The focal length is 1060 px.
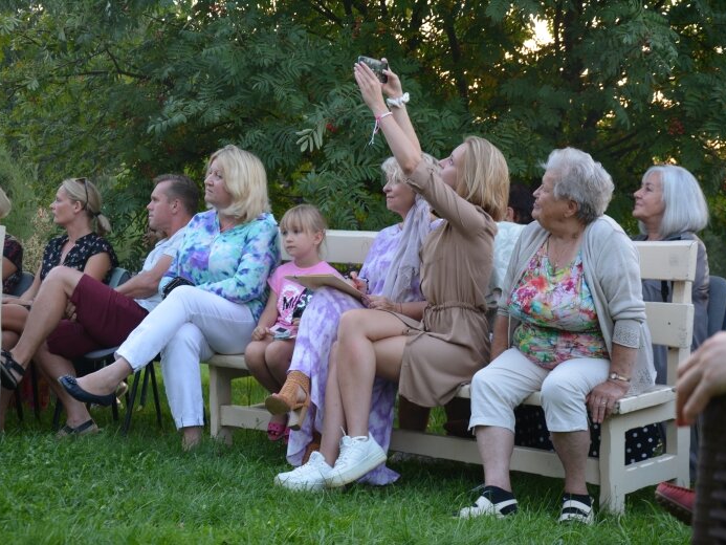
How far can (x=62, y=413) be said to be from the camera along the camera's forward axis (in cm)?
667

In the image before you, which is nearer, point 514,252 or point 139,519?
point 139,519

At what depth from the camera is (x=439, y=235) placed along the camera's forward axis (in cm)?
457

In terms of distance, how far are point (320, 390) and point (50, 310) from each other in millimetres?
1684

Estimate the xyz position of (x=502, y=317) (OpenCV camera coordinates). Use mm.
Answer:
(585, 187, 4423)

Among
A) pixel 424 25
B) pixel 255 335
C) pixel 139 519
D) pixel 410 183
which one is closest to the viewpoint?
pixel 139 519

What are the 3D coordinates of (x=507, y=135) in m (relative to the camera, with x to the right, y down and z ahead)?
(0.80, -0.76, 5.86)

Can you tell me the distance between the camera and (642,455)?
4.43m

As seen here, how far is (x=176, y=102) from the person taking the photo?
5856 millimetres

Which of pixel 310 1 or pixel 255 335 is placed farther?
pixel 310 1

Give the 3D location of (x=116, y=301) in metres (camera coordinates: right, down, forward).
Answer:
(-1.31, 0.15, 5.64)

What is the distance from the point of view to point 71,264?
6220mm

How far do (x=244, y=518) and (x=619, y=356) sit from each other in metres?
1.53

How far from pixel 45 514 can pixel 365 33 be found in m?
3.55

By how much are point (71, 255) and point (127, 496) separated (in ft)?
8.49

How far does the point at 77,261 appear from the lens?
6228mm

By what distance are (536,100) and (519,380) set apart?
240 cm

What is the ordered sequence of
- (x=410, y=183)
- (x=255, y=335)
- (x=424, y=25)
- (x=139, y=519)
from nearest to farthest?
(x=139, y=519), (x=410, y=183), (x=255, y=335), (x=424, y=25)

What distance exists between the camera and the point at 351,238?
5.45 meters

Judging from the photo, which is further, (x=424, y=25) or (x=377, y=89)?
(x=424, y=25)

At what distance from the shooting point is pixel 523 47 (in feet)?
21.0

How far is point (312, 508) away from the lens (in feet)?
12.9

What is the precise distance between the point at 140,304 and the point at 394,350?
211 centimetres
